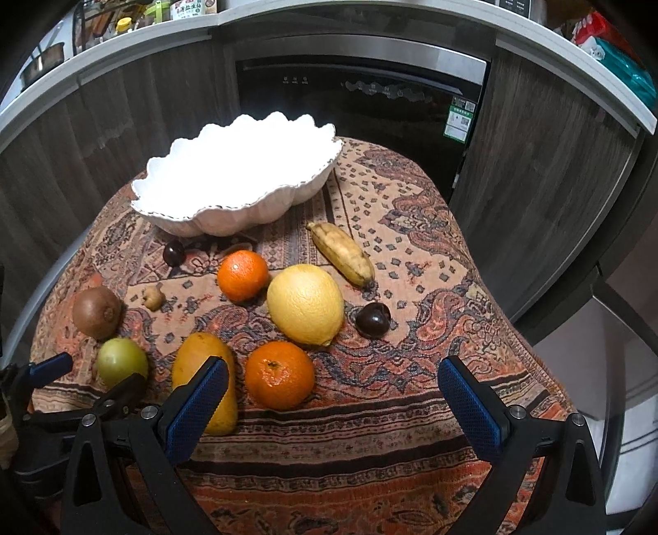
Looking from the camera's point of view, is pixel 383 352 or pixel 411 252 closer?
pixel 383 352

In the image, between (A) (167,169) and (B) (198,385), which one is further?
(A) (167,169)

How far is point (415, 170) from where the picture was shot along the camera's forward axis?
0.369 m

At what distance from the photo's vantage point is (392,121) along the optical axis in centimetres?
42.3

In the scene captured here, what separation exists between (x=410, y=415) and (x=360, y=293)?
11.4 centimetres

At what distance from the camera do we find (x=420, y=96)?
13.82 inches

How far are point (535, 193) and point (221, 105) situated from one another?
0.807 metres

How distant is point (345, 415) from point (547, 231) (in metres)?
0.541

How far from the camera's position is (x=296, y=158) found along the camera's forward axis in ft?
1.149

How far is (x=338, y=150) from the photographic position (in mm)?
268

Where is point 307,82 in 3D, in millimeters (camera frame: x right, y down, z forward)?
(-55, -444, 430)

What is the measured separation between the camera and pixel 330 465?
0.459 feet

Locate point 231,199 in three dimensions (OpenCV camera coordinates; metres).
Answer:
(-0.134, -0.111, 0.305)

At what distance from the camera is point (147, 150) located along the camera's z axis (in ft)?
1.403

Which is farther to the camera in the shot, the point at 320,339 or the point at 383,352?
the point at 383,352

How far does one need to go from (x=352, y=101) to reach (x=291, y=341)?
0.486m

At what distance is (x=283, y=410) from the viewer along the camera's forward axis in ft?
0.536

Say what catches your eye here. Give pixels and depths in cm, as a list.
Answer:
- patterned cloth (411, 255): 25.6 cm
- orange (280, 375): 14.7 cm
- mango (195, 351): 15.3 cm
